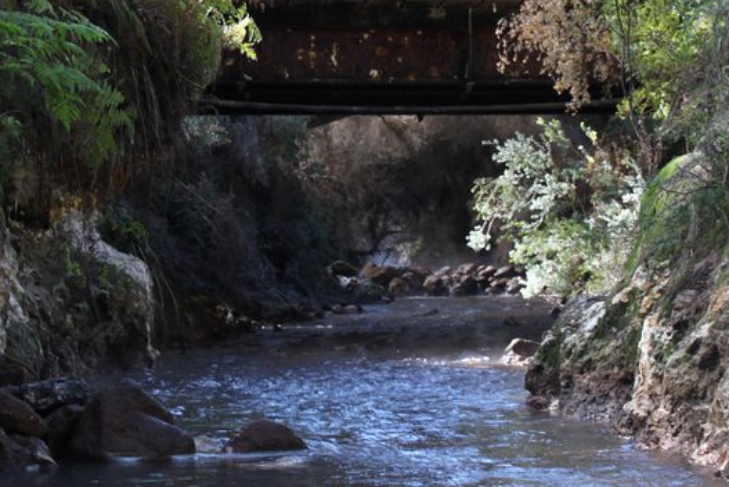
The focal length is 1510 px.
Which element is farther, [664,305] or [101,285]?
[101,285]

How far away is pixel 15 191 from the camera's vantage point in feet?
35.5

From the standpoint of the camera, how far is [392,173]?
34095 mm

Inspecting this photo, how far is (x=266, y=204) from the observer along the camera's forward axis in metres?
25.9

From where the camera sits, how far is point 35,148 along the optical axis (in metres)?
10.5

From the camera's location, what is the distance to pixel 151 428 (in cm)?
1005

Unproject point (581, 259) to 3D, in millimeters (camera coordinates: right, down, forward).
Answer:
(2377, 172, 16621)

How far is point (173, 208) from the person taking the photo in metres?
20.9

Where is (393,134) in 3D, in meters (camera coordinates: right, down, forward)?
(0.64, -2.39, 33.31)

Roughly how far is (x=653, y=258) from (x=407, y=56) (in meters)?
4.58

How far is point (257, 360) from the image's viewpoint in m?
16.6

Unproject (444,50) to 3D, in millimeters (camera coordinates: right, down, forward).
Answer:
(837, -2012, 15722)

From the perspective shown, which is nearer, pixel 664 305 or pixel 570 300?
pixel 664 305

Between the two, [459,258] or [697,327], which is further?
[459,258]

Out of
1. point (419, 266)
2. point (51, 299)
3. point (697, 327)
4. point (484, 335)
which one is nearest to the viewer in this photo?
point (697, 327)

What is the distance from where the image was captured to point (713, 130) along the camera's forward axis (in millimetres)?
11112

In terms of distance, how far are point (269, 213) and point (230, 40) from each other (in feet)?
43.2

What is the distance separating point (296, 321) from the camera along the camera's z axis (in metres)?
22.4

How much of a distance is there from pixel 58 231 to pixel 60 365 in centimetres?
141

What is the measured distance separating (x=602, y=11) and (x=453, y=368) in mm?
3945

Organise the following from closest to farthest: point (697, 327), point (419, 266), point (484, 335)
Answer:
point (697, 327)
point (484, 335)
point (419, 266)

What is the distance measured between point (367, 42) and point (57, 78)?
652 centimetres

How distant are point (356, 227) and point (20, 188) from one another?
79.6ft
